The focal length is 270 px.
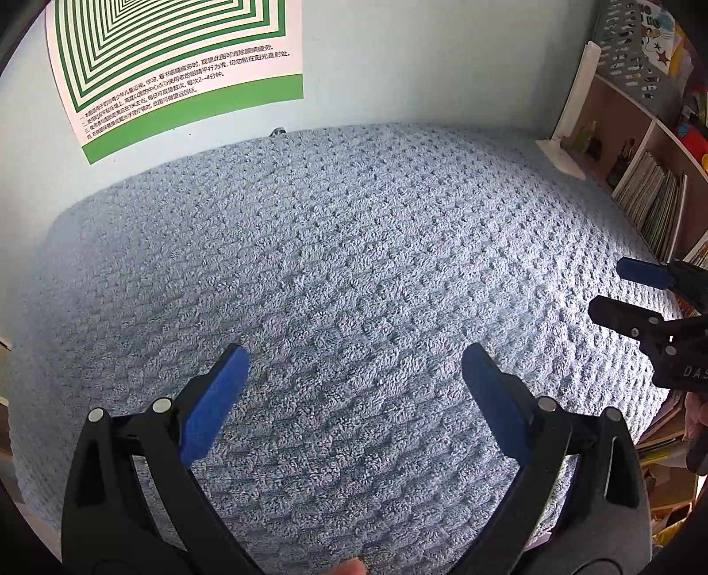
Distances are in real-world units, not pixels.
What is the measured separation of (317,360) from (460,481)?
175 millimetres

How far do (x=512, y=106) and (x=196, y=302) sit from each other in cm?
76.4

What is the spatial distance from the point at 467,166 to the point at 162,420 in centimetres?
49.8

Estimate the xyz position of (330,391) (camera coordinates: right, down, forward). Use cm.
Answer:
(-2.2, 9.9, 22.1)

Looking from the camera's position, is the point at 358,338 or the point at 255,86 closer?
the point at 358,338

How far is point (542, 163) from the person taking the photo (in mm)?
468

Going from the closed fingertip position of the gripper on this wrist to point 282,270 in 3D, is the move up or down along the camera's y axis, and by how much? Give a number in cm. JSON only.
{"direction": "up", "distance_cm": 4.3}

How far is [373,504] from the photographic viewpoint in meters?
0.165

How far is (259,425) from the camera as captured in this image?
0.657ft

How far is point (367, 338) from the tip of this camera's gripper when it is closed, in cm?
12.4

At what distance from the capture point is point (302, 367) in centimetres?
23.2

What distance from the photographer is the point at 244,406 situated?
0.208 meters

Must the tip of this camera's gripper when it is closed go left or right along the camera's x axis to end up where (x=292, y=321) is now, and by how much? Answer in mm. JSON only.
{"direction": "left", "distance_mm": 61}

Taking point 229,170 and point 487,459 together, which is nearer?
point 487,459

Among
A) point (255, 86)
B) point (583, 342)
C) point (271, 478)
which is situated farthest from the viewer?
point (255, 86)

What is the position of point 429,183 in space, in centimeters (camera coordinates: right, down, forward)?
(11.2, -14.2, 38.5)

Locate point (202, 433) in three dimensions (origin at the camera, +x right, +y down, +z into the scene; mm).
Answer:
(-49, 50, 66)

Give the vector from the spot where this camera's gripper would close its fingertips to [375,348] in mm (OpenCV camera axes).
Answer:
(18, 31, 115)

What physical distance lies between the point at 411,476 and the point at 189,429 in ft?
0.645

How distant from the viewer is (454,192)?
374 mm

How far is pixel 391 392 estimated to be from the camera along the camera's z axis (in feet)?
0.731

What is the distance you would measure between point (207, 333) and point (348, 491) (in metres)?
0.201

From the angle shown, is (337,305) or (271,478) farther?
(337,305)

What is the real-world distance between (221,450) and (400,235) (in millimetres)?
300

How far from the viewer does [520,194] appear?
0.390 m

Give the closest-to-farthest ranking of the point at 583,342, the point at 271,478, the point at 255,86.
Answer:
the point at 271,478
the point at 583,342
the point at 255,86

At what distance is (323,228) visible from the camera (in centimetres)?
32.5
